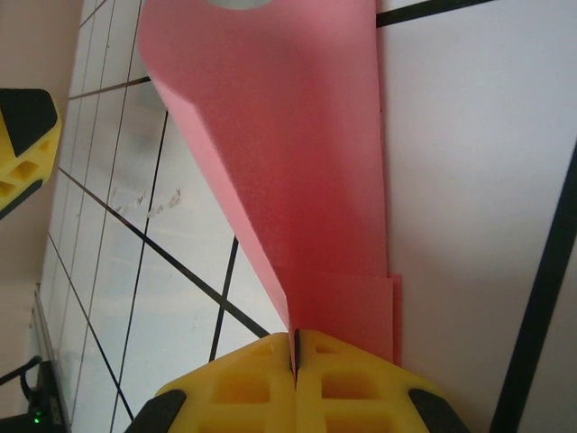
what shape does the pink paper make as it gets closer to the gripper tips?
it narrows along a slanted left edge, with a squarish flap near the tips.
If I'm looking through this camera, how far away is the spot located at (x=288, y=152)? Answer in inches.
4 inches.
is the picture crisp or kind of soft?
kind of soft and grainy
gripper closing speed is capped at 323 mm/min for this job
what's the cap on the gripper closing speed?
the closing speed is capped at 323 mm/min.
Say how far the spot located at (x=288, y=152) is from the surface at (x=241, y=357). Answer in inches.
2 inches.
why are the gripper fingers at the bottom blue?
they're not blue, they're yellow and black
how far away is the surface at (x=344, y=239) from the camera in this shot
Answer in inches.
3 inches.
